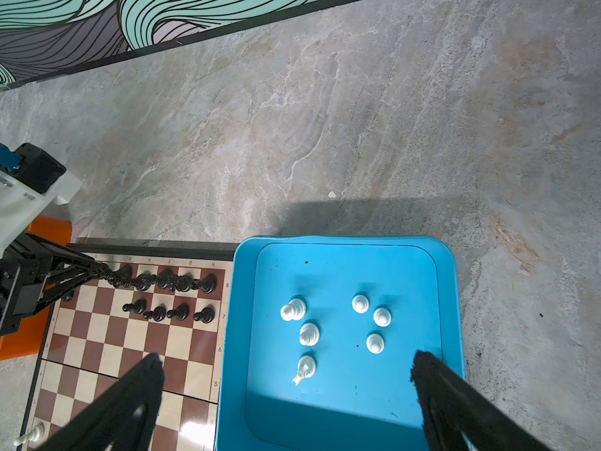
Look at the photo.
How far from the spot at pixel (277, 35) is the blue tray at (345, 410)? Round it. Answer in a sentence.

Going straight from the blue tray at (345, 410) to the spot at pixel (277, 35) covers 44 centimeters.

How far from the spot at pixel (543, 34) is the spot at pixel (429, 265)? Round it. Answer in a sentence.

Going straight from the spot at pixel (429, 265) to the spot at pixel (543, 34) covers 25 centimeters.

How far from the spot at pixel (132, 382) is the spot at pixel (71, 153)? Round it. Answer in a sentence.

Going straight from the spot at pixel (71, 153) to the spot at pixel (132, 382) covers 51 centimeters.

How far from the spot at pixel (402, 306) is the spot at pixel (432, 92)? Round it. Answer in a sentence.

Going straight from the spot at pixel (432, 92) to the spot at pixel (402, 306) covers 22 centimeters.

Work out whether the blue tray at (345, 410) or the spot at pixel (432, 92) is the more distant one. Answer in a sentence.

Between the spot at pixel (432, 92) and the blue tray at (345, 410), the one that lies farther from the camera is the spot at pixel (432, 92).

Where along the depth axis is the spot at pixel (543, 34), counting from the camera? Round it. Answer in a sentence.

From the viewpoint of this photo, the spot at pixel (543, 34) is 27 centimeters away.

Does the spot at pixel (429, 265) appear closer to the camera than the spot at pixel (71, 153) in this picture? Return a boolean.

True

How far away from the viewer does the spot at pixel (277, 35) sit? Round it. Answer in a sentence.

Relative to the camera, the spot at pixel (277, 35) sits at a depth of 36 centimeters.

